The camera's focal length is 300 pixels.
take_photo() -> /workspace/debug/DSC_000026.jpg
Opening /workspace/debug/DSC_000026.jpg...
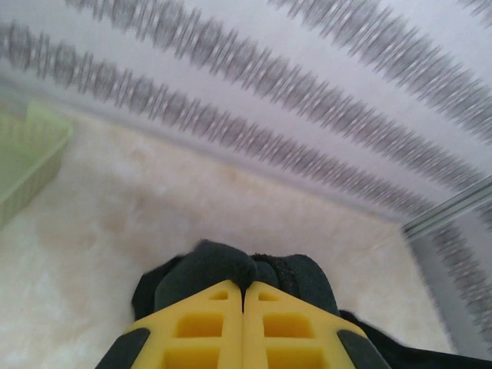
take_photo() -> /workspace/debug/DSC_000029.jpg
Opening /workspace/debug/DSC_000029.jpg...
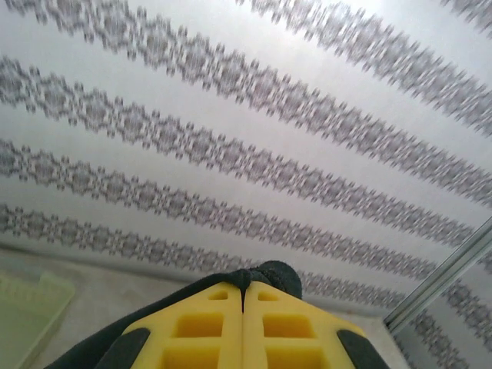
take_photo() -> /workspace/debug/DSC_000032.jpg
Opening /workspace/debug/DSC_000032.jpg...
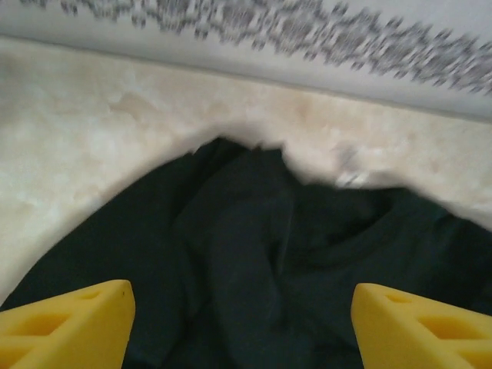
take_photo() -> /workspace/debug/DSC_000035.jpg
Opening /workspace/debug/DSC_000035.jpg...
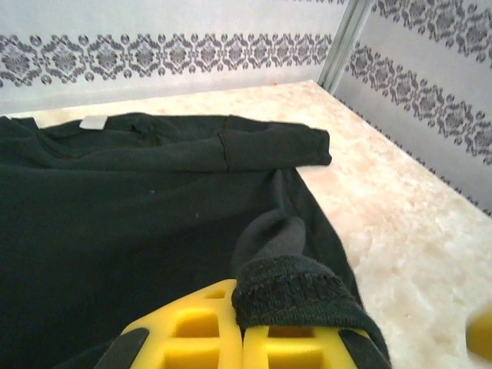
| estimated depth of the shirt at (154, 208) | 36.2cm |
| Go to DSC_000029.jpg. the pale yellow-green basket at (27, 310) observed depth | 51.6cm |
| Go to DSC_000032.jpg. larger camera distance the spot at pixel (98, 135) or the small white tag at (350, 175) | the small white tag at (350, 175) |
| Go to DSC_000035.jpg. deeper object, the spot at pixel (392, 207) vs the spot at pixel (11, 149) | the spot at pixel (392, 207) |
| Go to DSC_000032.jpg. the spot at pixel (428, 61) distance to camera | 33.9cm |
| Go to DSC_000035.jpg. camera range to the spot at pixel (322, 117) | 61.6cm |
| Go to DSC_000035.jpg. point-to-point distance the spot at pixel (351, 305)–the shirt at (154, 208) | 32.0cm |
